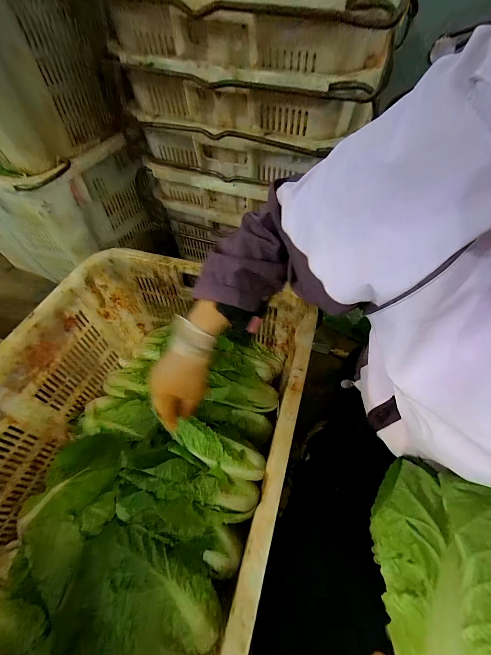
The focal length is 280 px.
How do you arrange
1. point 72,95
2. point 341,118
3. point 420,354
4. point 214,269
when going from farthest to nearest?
point 72,95, point 341,118, point 214,269, point 420,354

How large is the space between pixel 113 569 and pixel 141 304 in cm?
49.9

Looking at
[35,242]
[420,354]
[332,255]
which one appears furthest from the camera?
[35,242]

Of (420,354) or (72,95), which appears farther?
(72,95)

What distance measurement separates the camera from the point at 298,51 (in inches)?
15.53

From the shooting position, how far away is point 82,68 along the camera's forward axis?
500mm

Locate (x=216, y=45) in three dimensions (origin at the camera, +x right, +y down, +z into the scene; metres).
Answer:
(-0.044, -0.426, 0.422)

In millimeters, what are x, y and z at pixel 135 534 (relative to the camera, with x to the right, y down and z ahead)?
(-169, 317, 428)

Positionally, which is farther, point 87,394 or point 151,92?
point 87,394

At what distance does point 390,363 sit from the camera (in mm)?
207

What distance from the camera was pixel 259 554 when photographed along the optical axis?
287mm

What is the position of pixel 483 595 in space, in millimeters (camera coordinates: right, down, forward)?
(139, 156, 162)

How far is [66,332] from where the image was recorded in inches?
21.38

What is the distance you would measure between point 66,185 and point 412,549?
74.5 cm

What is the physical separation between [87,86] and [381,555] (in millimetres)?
808

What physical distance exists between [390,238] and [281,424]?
267mm

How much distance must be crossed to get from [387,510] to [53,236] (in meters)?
0.759

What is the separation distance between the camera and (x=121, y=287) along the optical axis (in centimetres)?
62.9

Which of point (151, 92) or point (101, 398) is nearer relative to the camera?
point (151, 92)

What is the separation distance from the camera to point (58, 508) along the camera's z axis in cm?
49.4

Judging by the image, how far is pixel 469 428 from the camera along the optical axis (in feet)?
0.596

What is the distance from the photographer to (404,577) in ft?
0.676

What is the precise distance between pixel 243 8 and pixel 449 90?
33.6cm
